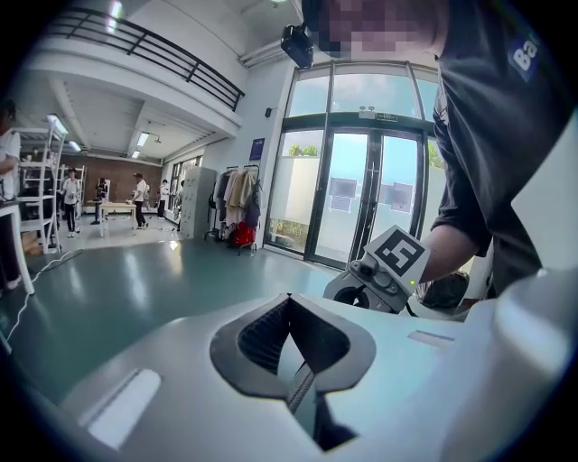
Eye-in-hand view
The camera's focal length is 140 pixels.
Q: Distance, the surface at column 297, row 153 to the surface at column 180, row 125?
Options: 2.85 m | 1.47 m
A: 2.85 m
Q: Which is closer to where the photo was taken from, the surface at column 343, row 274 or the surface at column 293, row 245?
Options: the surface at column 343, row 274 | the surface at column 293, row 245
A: the surface at column 343, row 274
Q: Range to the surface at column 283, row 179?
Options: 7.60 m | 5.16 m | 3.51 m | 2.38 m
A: 2.38 m
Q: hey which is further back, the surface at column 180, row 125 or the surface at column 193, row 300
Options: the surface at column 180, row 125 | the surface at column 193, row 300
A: the surface at column 180, row 125
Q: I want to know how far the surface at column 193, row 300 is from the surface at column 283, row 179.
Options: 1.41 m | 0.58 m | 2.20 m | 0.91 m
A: 2.20 m
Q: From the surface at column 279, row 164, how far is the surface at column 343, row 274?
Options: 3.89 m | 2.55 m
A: 2.55 m
